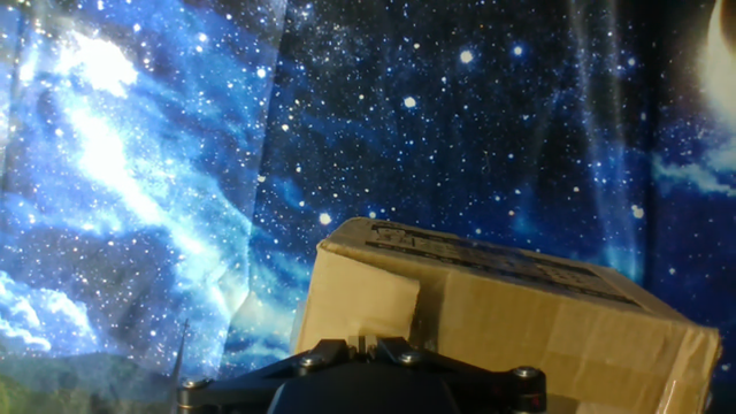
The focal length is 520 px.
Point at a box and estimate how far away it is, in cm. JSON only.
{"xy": [507, 308], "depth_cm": 26.5}
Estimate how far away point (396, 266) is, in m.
0.26
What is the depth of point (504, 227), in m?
0.40
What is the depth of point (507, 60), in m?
0.38
